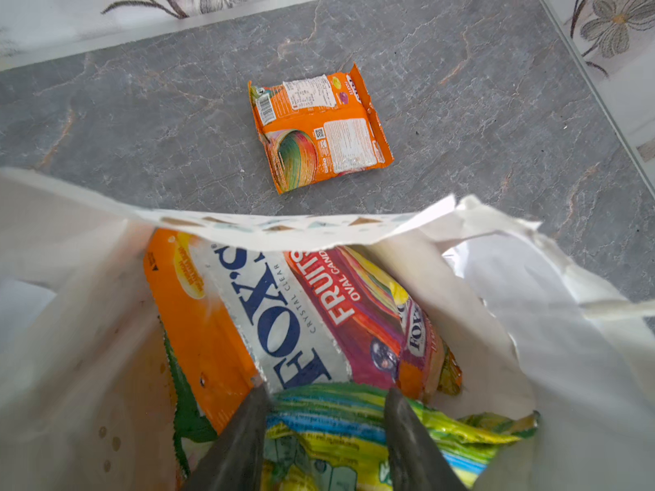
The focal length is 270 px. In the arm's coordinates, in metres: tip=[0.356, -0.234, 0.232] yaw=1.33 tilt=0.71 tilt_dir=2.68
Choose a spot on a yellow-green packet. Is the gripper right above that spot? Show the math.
Yellow-green packet: at (339, 438)
Spot straight below the gripper: (322, 400)
Gap right in the image: about 0.006 m
Gap up in the image: about -0.011 m
Image right, in the arm's axes = (cos(yaw), sin(yaw)) = (cos(1.33), sin(1.33)) = (0.238, 0.971)
Image up, in the arm's axes = (-sin(yaw), cos(yaw)) = (-0.971, 0.238)
Move = gap right * image right + gap up * image up = 0.006 * (0.238, 0.971) + (-0.011) * (-0.971, 0.238) = (0.012, 0.003) m
Target = tip + move = (0.356, -0.234) + (0.012, 0.003) = (0.368, -0.231) m
Length of the move = sqrt(0.012^2 + 0.003^2) = 0.012 m
Lined up (within 0.02 m)? 0.012 < 0.02, so yes
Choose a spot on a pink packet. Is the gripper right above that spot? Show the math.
Pink packet: at (361, 327)
Spot straight below the gripper: (322, 400)
Gap right in the image: about 0.022 m
Gap up in the image: about 0.021 m
Image right, in the arm's axes = (cos(yaw), sin(yaw)) = (cos(1.33), sin(1.33)) = (0.238, 0.971)
Image up, in the arm's axes = (-sin(yaw), cos(yaw)) = (-0.971, 0.238)
Move = gap right * image right + gap up * image up = 0.022 * (0.238, 0.971) + 0.021 * (-0.971, 0.238) = (-0.015, 0.026) m
Target = tip + move = (0.356, -0.234) + (-0.015, 0.026) = (0.341, -0.208) m
Length of the move = sqrt((-0.015)^2 + 0.026^2) = 0.030 m
Lined up (within 0.02 m)? 0.030 >= 0.02, so no
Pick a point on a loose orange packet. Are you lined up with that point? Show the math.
Loose orange packet: at (320, 127)
Spot straight below the gripper: (322, 400)
Gap right in the image: about 0.034 m
Gap up in the image: about 0.227 m
Image right, in the arm's axes = (cos(yaw), sin(yaw)) = (cos(1.33), sin(1.33)) = (0.238, 0.971)
Image up, in the arm's axes = (-sin(yaw), cos(yaw)) = (-0.971, 0.238)
Move = gap right * image right + gap up * image up = 0.034 * (0.238, 0.971) + 0.227 * (-0.971, 0.238) = (-0.212, 0.087) m
Target = tip + move = (0.356, -0.234) + (-0.212, 0.087) = (0.144, -0.147) m
Length of the move = sqrt((-0.212)^2 + 0.087^2) = 0.229 m
Lined up (within 0.02 m)? 0.229 >= 0.02, so no
